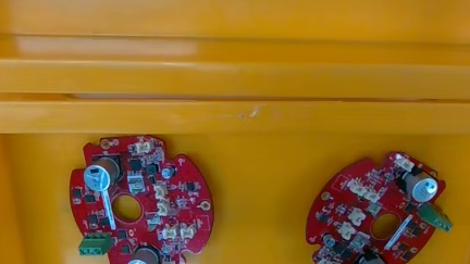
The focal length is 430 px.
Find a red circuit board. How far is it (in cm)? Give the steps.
Position in the image: (379, 190)
Endpoints: (306, 233), (420, 204)
Span in pixels = sqrt((420 - 306)^2 + (233 - 204)^2) = 118 px
Physical span: about 7.6 cm
Distance = focal length * physical span / span in pixels = 430 * 7.6 / 118 = 27.7 cm
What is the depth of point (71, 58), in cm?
18.5
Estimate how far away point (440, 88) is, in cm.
18.8
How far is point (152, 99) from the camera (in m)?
0.19
